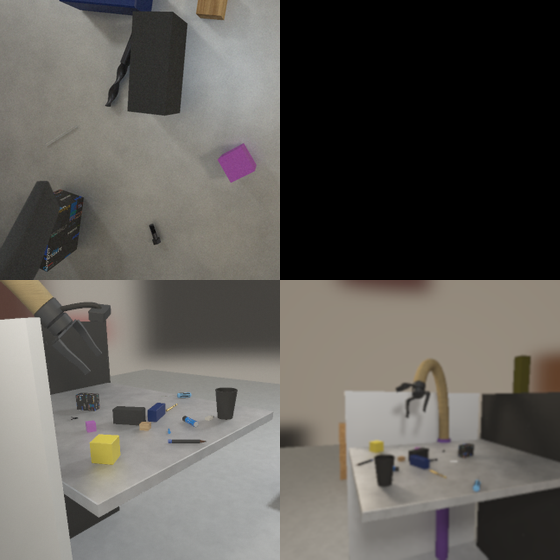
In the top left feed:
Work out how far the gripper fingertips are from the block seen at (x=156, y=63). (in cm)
18.4 cm
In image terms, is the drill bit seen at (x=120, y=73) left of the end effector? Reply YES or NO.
YES
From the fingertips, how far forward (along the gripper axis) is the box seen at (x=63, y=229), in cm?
12.5 cm
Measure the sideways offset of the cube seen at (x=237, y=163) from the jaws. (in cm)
right 6.2 cm
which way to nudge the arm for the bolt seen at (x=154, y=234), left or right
left
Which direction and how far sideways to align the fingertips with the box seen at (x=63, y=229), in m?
left 0.138 m
